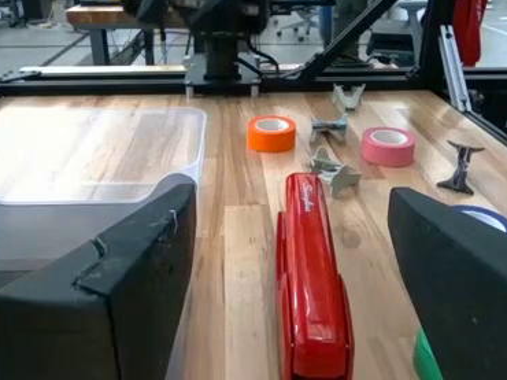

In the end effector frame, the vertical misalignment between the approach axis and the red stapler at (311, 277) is 11.2 cm down.
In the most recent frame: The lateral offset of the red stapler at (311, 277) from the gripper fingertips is 2.1 cm to the right.
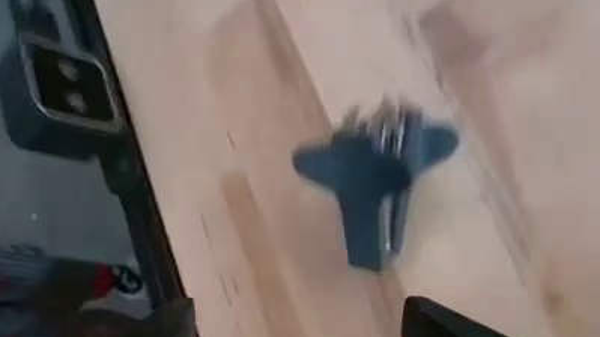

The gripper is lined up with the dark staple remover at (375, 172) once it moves 2.2 cm to the right and 2.3 cm up.
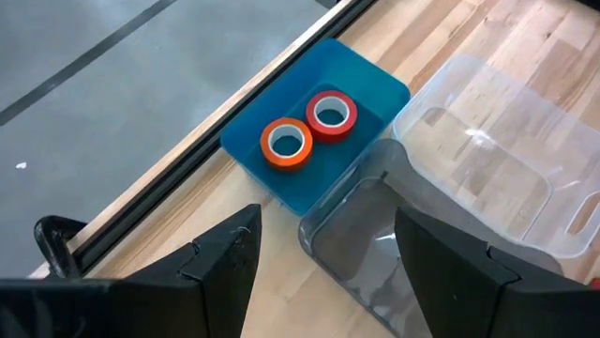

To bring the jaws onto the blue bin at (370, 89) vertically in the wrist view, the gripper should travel 2.3 cm up.
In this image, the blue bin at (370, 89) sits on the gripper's right.
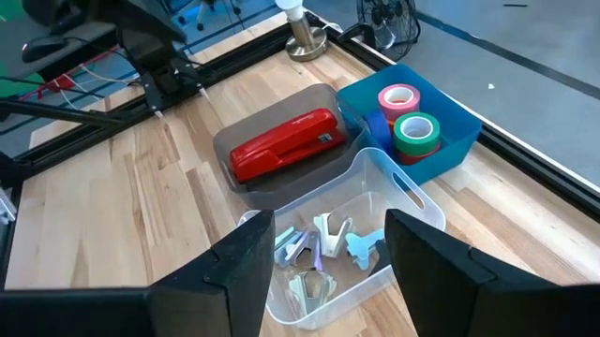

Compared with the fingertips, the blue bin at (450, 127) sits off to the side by 19.1 cm to the right.
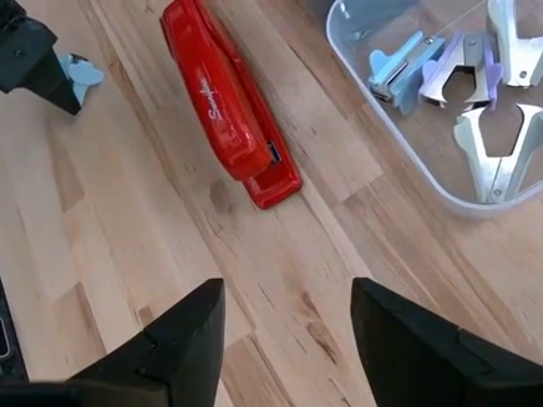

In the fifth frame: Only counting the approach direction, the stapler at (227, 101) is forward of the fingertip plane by 17.5 cm.
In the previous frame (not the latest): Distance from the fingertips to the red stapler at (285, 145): 34.3 cm.
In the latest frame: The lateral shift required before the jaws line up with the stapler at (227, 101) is 2.9 cm to the left.
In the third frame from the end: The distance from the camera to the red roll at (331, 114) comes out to 38.6 cm.
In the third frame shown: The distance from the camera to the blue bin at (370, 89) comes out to 37.2 cm.
